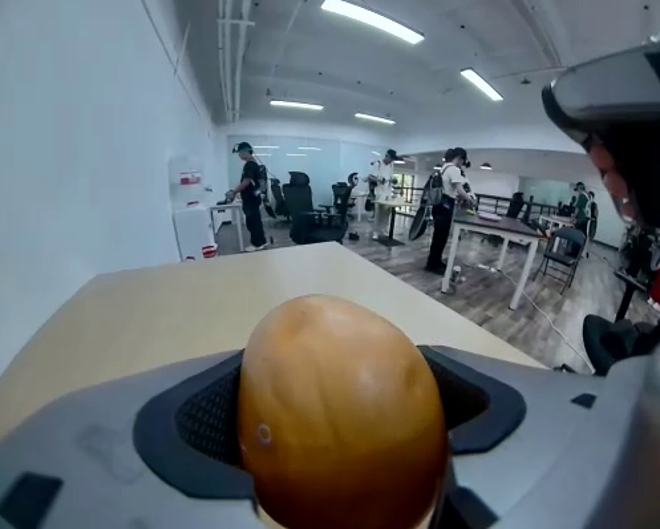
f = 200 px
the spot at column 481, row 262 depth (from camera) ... 2.5 metres
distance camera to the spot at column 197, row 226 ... 1.5 metres
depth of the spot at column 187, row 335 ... 0.3 metres
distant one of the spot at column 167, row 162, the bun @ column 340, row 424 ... The spot at column 167, row 162
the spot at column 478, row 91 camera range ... 2.7 metres
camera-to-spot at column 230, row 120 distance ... 3.6 metres
